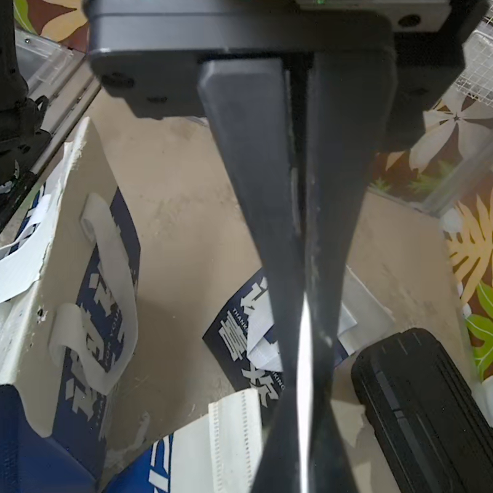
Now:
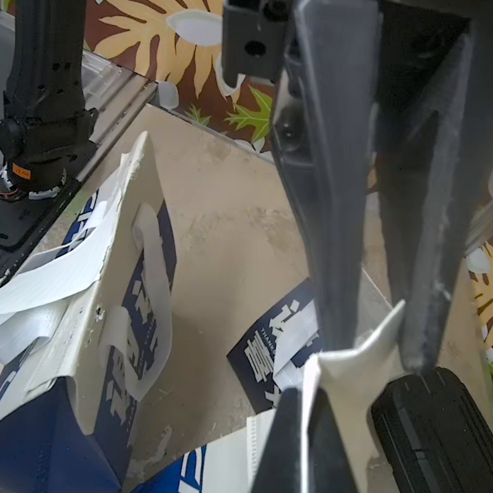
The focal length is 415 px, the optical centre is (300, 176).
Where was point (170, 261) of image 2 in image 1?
[132, 249]
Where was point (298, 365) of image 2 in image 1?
[272, 343]
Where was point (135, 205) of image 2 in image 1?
[82, 196]
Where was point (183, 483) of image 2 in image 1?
[153, 472]
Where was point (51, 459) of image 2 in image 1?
[16, 462]
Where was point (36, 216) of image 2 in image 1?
out of view
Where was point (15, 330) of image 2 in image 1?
out of view
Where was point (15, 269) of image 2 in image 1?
out of view
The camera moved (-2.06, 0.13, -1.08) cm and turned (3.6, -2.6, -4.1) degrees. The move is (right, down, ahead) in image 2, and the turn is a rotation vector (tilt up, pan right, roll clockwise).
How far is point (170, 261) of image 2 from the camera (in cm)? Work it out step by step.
In image 1: (132, 249)
Lens distortion: small, but non-square pixels can throw off triangulation
Depth ≈ 44.0 cm
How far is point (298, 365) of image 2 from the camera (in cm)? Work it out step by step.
In image 1: (272, 343)
Lens distortion: small, but non-square pixels can throw off triangulation
Depth ≈ 42.7 cm
